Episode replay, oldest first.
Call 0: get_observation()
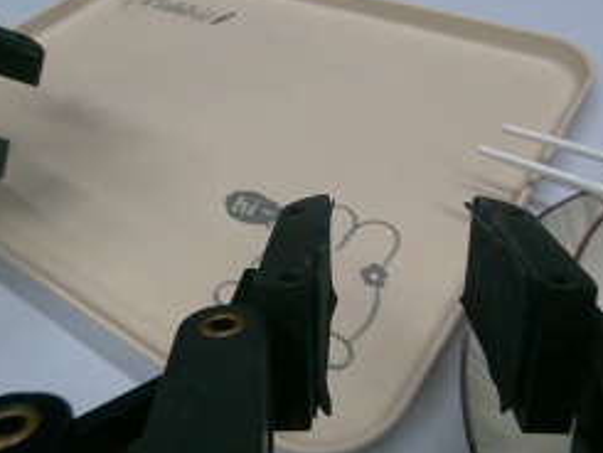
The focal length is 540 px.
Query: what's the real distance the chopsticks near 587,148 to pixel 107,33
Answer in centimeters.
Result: Roughly 33.7 centimeters
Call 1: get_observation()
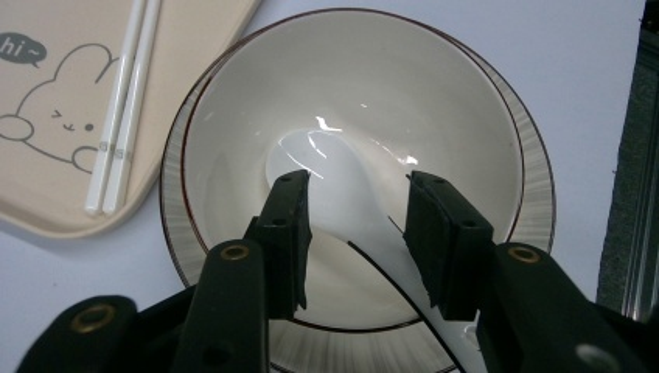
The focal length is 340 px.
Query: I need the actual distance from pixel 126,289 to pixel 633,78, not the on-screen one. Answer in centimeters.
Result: Roughly 33.5 centimeters
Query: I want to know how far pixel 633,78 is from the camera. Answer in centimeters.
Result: Roughly 22.6 centimeters
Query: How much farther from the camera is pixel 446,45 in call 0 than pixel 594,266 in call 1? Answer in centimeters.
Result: 13.7 centimeters
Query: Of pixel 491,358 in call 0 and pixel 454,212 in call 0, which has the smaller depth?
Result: Pixel 491,358 in call 0
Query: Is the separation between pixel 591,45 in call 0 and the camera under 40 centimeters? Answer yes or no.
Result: Yes
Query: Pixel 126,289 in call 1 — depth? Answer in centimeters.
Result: Roughly 16.4 centimeters
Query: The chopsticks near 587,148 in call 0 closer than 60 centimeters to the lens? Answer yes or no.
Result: Yes
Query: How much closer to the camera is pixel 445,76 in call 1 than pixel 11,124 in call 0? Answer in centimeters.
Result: 20.9 centimeters
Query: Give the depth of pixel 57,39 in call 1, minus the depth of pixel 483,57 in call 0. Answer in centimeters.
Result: -11.2 centimeters
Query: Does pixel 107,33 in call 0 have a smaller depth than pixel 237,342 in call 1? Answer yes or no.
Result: No
